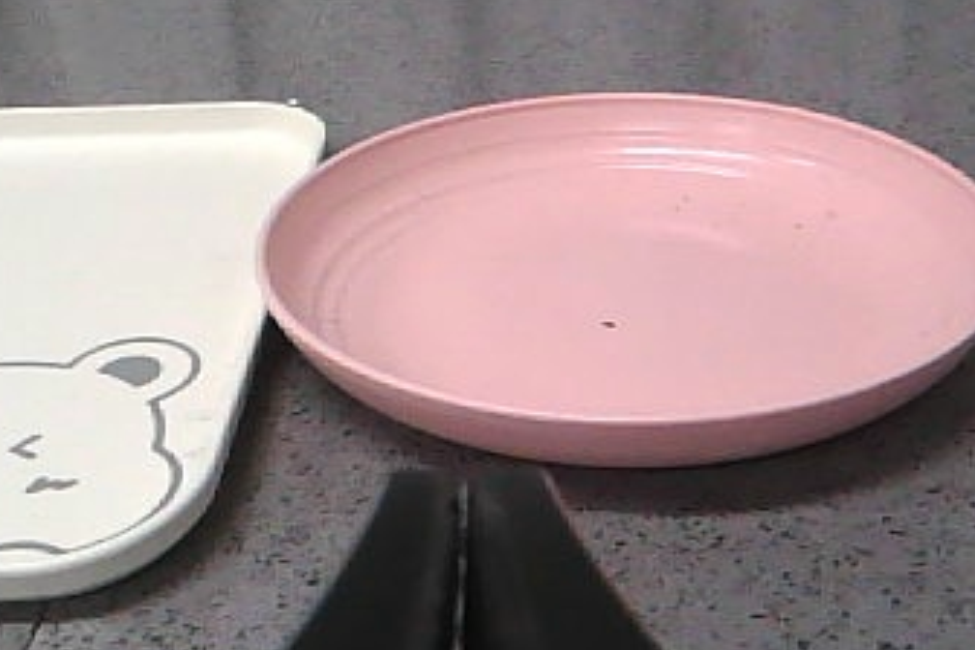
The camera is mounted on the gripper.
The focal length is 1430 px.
**Which border of the frame, right or left, lies furthest from the pink plate at x=645, y=282?**
left

**If you cut the picture in two and binned the half without the pink plate at x=645, y=282, which half, right or left, did you bin?**
left

